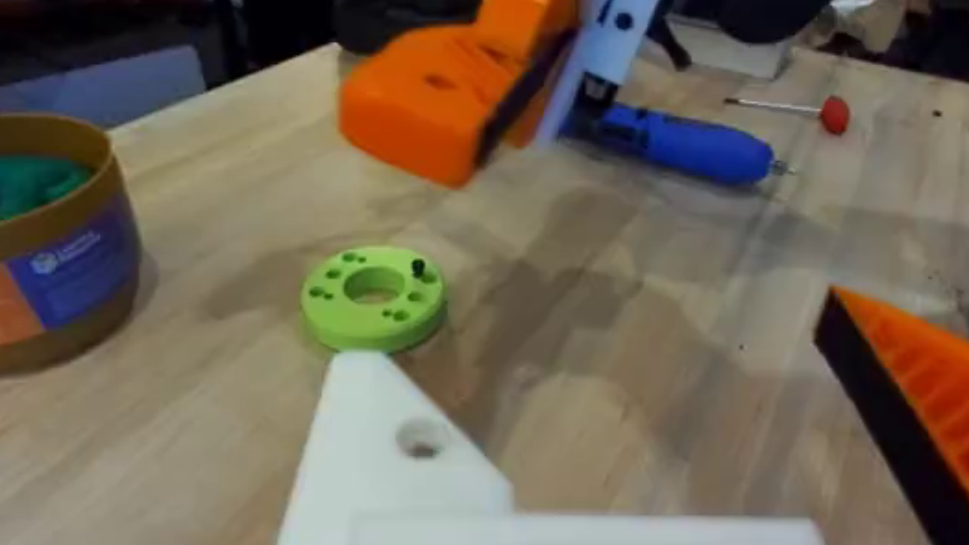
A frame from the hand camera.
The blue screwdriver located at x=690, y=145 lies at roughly 57.0cm from the camera.
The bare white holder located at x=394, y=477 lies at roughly 12.6cm from the camera.
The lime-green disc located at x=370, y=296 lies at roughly 44.0cm from the camera.
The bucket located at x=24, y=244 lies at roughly 33.0cm from the camera.
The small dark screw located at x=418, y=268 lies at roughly 42.4cm from the camera.
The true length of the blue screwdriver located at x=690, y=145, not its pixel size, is 15.8cm.
